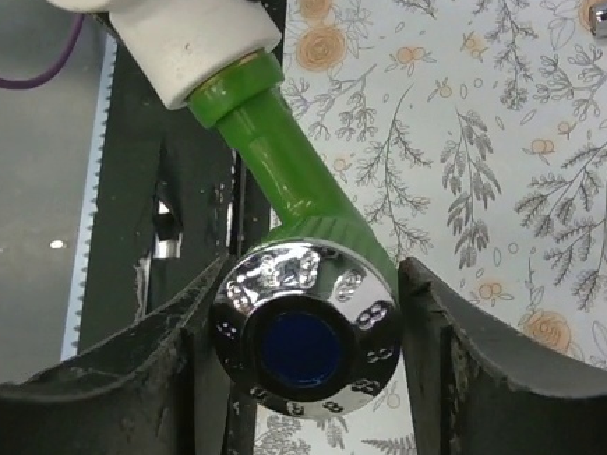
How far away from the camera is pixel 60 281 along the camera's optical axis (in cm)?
42.2

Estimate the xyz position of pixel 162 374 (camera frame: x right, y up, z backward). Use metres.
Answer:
(-0.020, -0.021, -0.079)

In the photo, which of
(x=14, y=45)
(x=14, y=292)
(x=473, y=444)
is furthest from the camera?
(x=14, y=45)

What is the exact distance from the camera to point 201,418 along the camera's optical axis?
0.102 meters

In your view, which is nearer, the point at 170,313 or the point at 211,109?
the point at 170,313

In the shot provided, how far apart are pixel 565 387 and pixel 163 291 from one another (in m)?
0.356

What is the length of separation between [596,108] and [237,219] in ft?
0.828

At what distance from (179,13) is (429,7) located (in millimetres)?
307

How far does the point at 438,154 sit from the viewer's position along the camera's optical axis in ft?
1.193

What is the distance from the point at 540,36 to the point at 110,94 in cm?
33.4

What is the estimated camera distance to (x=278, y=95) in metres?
0.153

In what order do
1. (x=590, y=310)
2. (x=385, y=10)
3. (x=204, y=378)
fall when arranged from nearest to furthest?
1. (x=204, y=378)
2. (x=590, y=310)
3. (x=385, y=10)

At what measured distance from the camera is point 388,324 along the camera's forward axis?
111 mm

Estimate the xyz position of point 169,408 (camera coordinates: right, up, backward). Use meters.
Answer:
(-0.020, -0.026, -0.082)

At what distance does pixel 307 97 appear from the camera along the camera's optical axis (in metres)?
0.403

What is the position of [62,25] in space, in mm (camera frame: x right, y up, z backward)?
(-216, 181, -488)

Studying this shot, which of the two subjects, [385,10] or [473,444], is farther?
[385,10]

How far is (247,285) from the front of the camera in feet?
0.365

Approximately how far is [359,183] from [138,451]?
0.318 metres

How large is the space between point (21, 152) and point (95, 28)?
0.407 feet

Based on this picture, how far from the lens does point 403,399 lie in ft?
1.096

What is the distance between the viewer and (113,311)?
40.2 cm
